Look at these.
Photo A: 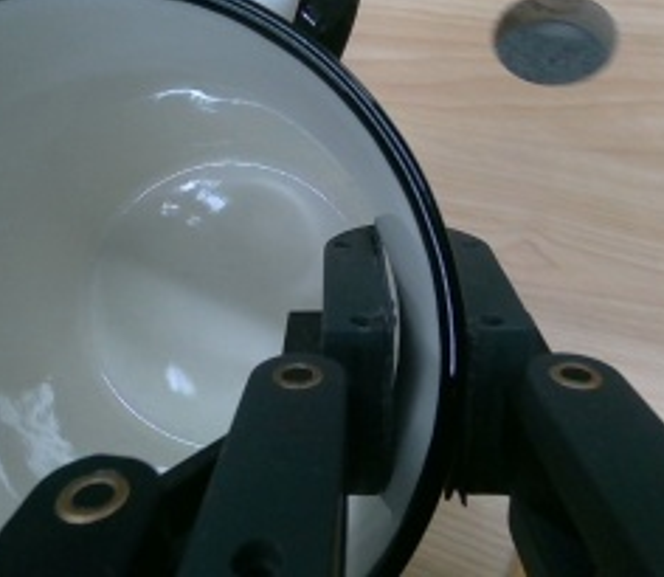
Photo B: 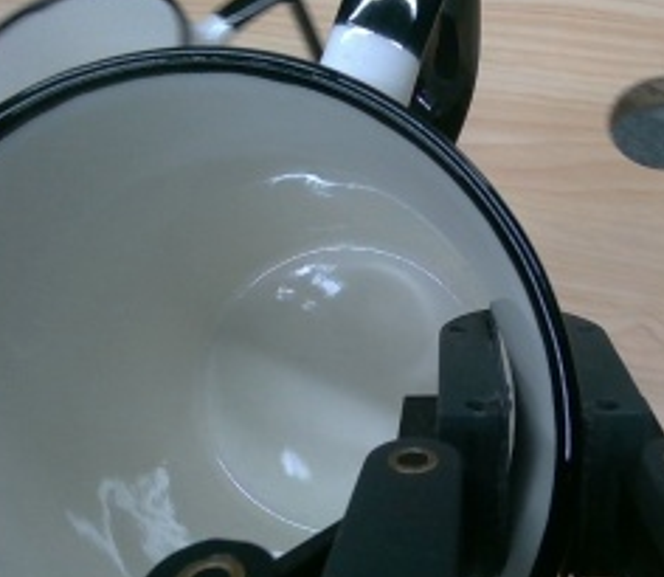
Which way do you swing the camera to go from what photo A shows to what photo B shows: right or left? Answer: left
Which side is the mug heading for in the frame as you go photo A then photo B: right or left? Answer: right
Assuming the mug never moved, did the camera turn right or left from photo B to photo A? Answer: right
